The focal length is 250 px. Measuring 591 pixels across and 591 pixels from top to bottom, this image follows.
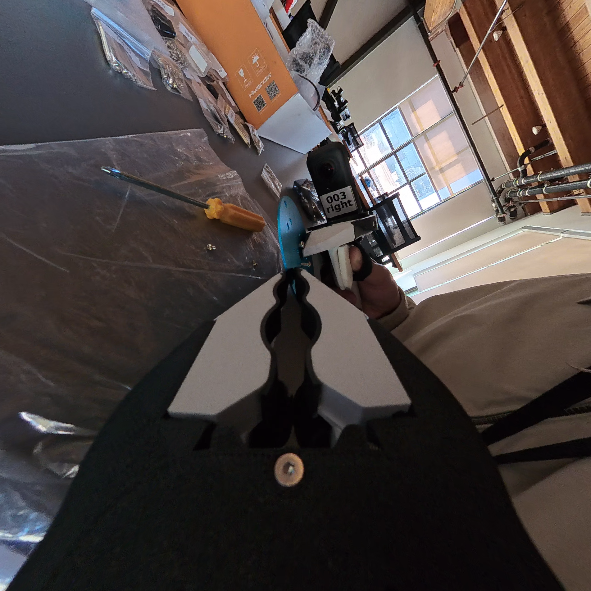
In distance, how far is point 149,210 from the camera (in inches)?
6.21

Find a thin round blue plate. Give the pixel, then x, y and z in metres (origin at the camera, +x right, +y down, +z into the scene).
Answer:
(288, 230), at (-0.004, -0.041, 0.156)

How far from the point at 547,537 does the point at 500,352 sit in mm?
136

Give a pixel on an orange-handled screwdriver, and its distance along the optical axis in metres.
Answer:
(234, 214), 0.213 metres

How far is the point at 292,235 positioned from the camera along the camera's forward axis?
0.530ft

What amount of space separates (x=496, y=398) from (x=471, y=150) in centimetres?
648.3

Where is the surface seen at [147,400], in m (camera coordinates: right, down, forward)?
(-0.039, 0.028, 0.066)

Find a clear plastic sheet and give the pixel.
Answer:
[125, 243]

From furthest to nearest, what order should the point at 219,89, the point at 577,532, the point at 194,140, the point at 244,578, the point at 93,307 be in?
1. the point at 219,89
2. the point at 194,140
3. the point at 577,532
4. the point at 93,307
5. the point at 244,578

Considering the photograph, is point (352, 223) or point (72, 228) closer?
point (72, 228)

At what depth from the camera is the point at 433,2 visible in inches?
155.96

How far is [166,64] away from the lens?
23.8 cm

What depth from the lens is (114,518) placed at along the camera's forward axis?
1.70 inches

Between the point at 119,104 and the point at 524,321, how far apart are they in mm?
395

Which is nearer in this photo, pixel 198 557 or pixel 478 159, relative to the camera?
pixel 198 557

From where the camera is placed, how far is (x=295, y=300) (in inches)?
10.75

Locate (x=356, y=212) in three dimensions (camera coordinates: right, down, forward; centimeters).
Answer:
(7.5, -10.1, 30.4)

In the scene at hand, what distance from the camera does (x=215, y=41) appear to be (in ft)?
1.136

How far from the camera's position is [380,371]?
75mm

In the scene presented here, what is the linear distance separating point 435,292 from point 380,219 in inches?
99.34
